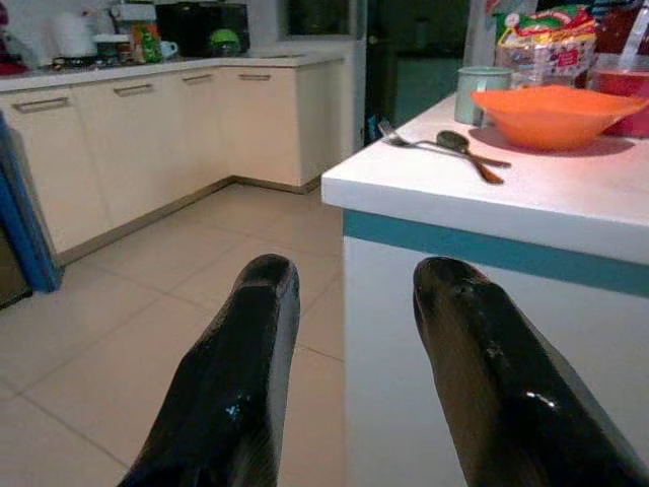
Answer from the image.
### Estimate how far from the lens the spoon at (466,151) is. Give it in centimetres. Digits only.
49.7

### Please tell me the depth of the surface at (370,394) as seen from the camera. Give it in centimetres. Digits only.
59.0

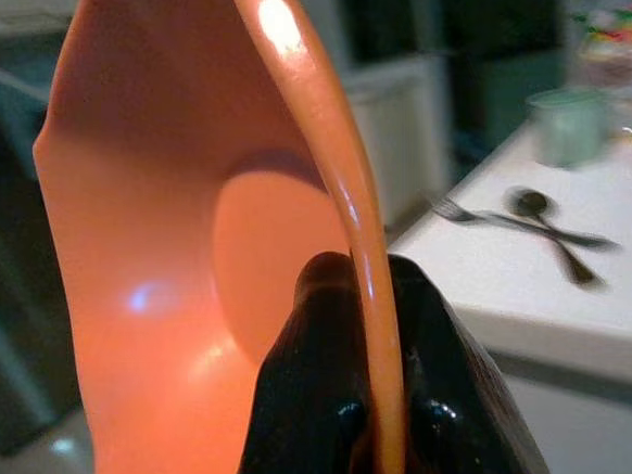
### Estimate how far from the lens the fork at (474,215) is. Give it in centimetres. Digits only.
45.5

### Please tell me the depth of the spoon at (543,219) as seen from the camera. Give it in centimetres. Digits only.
41.1

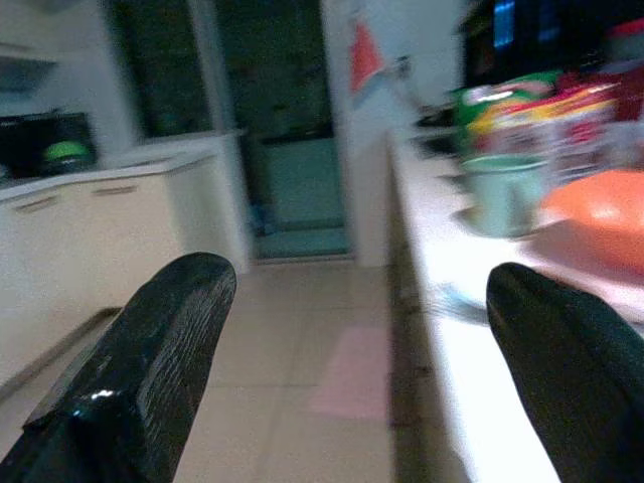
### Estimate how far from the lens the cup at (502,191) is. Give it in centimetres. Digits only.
44.5

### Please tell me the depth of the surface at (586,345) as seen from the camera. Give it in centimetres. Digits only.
6.6

